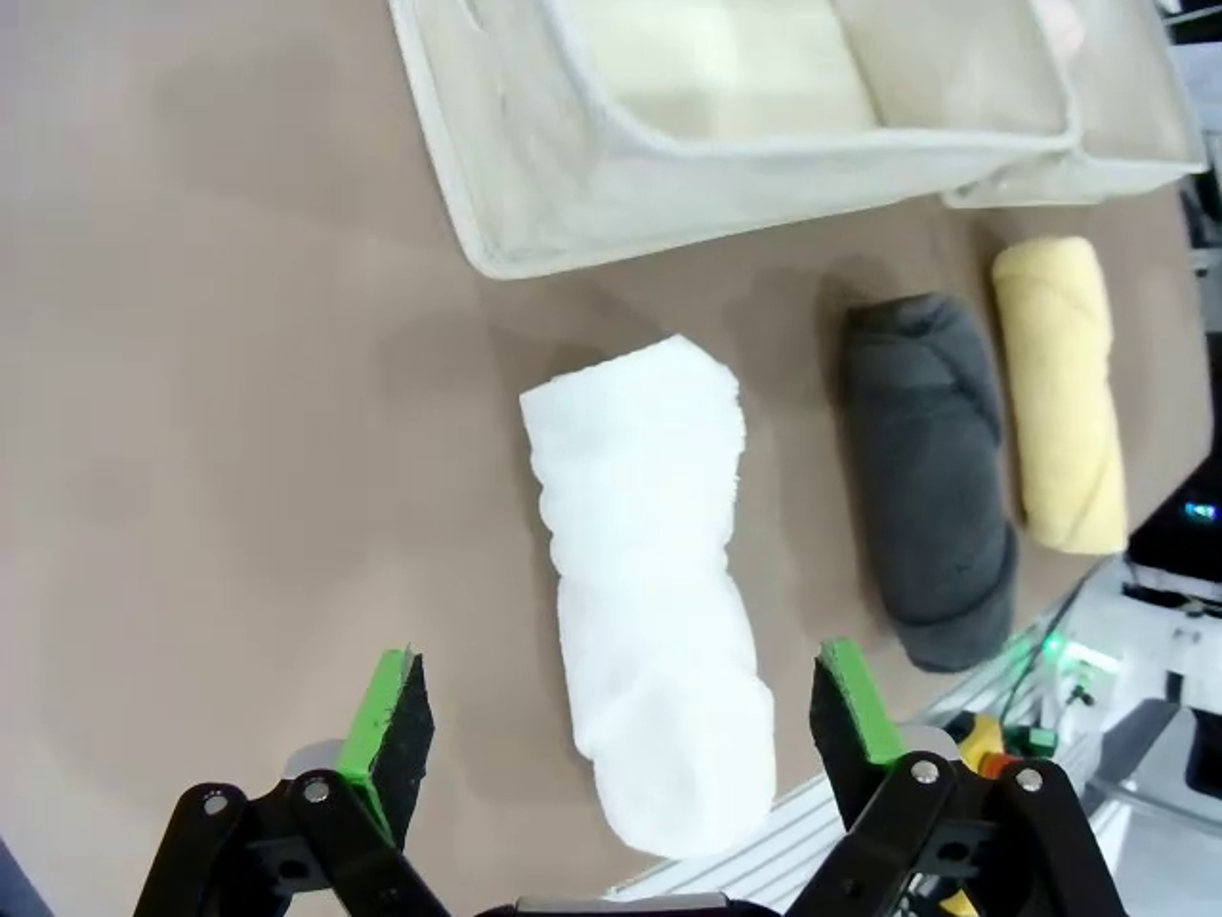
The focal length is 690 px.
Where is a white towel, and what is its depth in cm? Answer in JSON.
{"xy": [640, 574], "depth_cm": 24.9}
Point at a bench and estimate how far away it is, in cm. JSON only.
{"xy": [249, 480], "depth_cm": 24.6}
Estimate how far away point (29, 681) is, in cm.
20.6
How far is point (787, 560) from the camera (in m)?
0.355
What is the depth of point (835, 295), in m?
0.359
